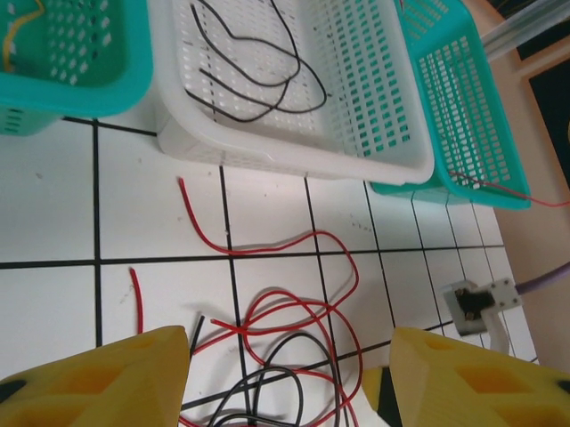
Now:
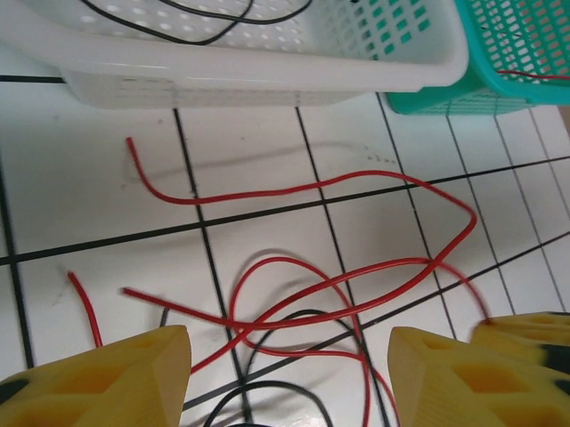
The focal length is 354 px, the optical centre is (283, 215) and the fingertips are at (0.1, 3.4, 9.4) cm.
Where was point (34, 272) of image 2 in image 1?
[110, 274]
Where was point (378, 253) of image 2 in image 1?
[353, 300]
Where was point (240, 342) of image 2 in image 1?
[248, 355]
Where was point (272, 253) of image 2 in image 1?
[278, 287]
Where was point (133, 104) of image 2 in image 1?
[197, 159]
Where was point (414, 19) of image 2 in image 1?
[399, 132]
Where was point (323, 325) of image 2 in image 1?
[310, 352]
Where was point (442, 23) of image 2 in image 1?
[418, 139]
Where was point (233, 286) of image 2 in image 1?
[248, 309]
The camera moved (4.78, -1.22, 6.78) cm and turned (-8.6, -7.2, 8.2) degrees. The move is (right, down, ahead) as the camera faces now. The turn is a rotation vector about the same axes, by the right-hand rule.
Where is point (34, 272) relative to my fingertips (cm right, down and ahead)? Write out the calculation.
Match in image 1: (110, 274)
Lens distortion: small
Corrected for the turn = (110, 274) rotated by (8.6, 7.2, -8.2) degrees = (170, 238)
Parallax in x = 170 - 34 = 136 px
Pixels from centre = 170 - 283 = -113 px
Depth = (focal length × move right - pixels from centre × move ahead) / parallax = (354 × 4.78 - (-113) × 6.78) / 136 = (1692.12 - (-766.14)) / 136 = 2458.26 / 136 = 18.1 cm
Right of the camera ≈ -12.9 cm
Down from the camera ≈ 3.0 cm
Offset = (right, down, depth) - fingertips = (-12.9, 3.0, 18.1) - (0.1, 3.4, 9.4) = (-13.0, -0.4, 8.7) cm
If I closed now, would that point be between the fingertips? no
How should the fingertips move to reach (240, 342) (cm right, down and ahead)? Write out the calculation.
Match in image 1: (248, 355)
Lens distortion: small
Corrected for the turn = (248, 355) rotated by (8.6, 7.2, -8.2) degrees = (309, 297)
Parallax in x = 309 - 240 = 69 px
Pixels from centre = 309 - 283 = 26 px
Depth = (focal length × move right - pixels from centre × move ahead) / parallax = (354 × 4.78 - 26 × 6.78) / 69 = (1692.12 - 176.28) / 69 = 1515.84 / 69 = 22.0 cm
Right of the camera = (x - centre x) × depth / focal length = (240 - 283) × 22.0 / 354 = -2.7 cm
Down from the camera = (y - centre y) × depth / focal length = (342 - 215) × 22.0 / 354 = 7.9 cm
Offset = (right, down, depth) - fingertips = (-2.7, 7.9, 22.0) - (0.1, 3.4, 9.4) = (-2.8, 4.5, 12.6) cm
If I closed now, would that point be between the fingertips? no
